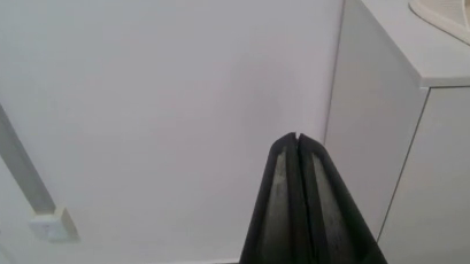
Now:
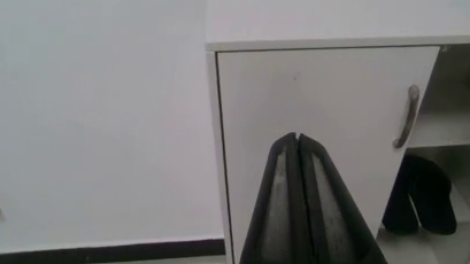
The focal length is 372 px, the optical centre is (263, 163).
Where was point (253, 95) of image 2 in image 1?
[452, 134]
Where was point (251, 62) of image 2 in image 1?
[464, 99]
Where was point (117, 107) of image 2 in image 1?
[218, 126]
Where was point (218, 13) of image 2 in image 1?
[408, 38]
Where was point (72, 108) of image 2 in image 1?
[171, 127]
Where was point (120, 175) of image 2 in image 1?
[207, 195]
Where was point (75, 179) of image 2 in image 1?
[160, 200]
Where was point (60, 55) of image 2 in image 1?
[167, 72]
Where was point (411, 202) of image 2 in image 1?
out of view
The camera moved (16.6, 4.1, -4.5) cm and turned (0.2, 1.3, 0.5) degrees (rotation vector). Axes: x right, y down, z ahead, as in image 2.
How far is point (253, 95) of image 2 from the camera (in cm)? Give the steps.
Same point in image 1: (452, 134)
Lens distortion: small
Without the rotation = (452, 134) rotated by (-0.2, -1.3, -0.5) degrees = (441, 134)
Parallax in x = 441 - 253 = 188 px
Pixels from centre = 441 - 263 = 178 px
Depth = (focal length * move right - pixels from centre * move ahead) / parallax = (372 * 16.6 - 178 * (-4.5)) / 188 = (6175.2 - (-801)) / 188 = 6976.2 / 188 = 37.1 cm
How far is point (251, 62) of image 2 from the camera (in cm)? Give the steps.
Same point in image 1: (464, 99)
Lens distortion: small
Without the rotation = (464, 99) rotated by (-0.2, -1.3, -0.5) degrees = (453, 99)
Parallax in x = 453 - 251 = 202 px
Pixels from centre = 453 - 263 = 190 px
Depth = (focal length * move right - pixels from centre * move ahead) / parallax = (372 * 16.6 - 190 * (-4.5)) / 202 = (6175.2 - (-855)) / 202 = 7030.2 / 202 = 34.8 cm
